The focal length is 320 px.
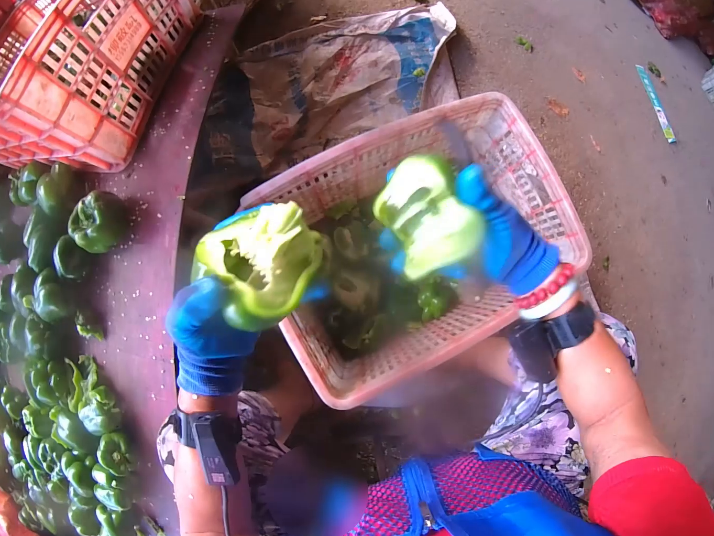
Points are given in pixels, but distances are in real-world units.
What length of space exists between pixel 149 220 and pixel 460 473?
502 millimetres

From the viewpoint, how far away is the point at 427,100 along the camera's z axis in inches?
29.41

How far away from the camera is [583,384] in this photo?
0.251 m

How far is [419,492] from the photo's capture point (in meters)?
0.238

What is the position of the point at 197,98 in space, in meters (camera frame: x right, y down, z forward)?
(-0.252, -0.262, 0.406)

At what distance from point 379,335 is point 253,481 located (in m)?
0.426

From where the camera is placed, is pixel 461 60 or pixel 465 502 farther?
pixel 461 60

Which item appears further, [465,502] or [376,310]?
[376,310]

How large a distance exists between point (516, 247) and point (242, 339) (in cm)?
25.7

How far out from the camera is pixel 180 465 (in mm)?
244

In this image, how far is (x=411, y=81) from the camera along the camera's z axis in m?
0.760

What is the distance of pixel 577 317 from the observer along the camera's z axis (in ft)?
0.823

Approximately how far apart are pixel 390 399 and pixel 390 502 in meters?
0.505

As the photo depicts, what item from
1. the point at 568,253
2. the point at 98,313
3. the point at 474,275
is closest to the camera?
the point at 474,275

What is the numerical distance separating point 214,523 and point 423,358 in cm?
36.5

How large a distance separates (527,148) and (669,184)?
0.960 meters

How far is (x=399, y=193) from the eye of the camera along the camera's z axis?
0.867ft

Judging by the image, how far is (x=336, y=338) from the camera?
683 mm

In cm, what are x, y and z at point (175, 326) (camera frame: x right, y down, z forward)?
(-13.9, 4.2, 21.4)

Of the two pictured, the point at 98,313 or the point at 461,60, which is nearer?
the point at 98,313

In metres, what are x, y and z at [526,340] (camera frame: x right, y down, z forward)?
(0.159, 0.067, 0.268)

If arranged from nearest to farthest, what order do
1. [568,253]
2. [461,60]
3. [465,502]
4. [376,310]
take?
1. [465,502]
2. [568,253]
3. [376,310]
4. [461,60]

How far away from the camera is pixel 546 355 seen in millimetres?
271
